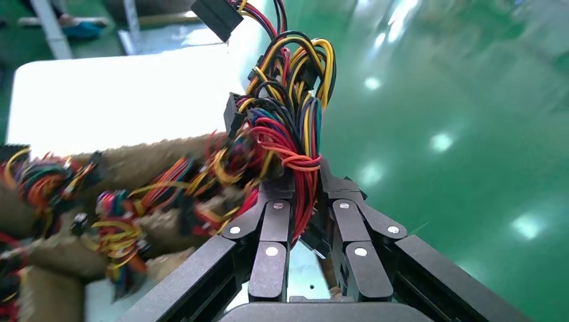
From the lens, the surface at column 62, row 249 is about 31.4 centimetres away.
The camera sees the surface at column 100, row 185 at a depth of 36.2 centimetres.
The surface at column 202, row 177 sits 41.8 centimetres from the camera.
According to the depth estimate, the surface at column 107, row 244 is 32.0 centimetres from the camera.
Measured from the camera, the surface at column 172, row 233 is 36.3 centimetres away.
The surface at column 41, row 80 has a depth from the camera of 80.9 centimetres.
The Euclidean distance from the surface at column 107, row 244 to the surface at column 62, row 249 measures 4.5 centimetres.
